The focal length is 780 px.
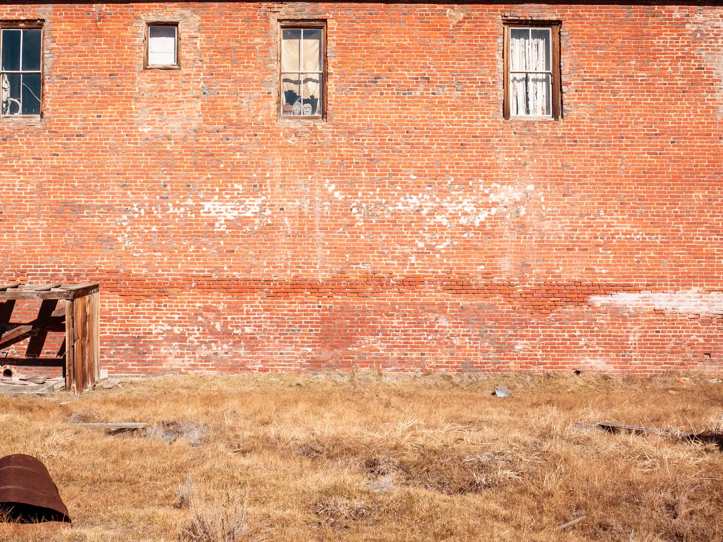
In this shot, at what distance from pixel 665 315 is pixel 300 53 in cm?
726

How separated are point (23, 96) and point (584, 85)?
9288mm

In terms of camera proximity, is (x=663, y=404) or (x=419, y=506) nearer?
(x=419, y=506)

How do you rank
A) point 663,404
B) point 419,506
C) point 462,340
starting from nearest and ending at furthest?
point 419,506 < point 663,404 < point 462,340

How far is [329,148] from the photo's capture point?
1257cm

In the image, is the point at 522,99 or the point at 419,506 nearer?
the point at 419,506

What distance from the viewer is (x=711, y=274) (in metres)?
13.4

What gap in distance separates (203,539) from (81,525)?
100 centimetres

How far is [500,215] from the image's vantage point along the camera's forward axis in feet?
42.4

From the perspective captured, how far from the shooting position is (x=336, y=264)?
12.6 metres

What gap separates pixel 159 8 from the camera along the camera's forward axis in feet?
40.0

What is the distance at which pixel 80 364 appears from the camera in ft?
36.8

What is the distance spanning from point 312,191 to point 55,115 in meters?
4.41

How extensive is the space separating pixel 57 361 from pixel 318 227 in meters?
4.56

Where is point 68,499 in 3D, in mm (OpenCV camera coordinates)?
(-2408, 1871, 6317)

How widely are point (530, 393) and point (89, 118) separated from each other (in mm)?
8115

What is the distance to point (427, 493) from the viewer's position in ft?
22.5

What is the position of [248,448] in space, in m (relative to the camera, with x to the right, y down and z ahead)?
(-1.19, 1.83, 8.19)

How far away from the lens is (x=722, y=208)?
13328mm

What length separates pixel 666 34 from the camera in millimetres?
13179

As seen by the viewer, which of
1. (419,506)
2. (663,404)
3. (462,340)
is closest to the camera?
(419,506)

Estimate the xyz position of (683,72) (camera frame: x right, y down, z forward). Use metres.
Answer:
(5.21, -3.28, 13.22)
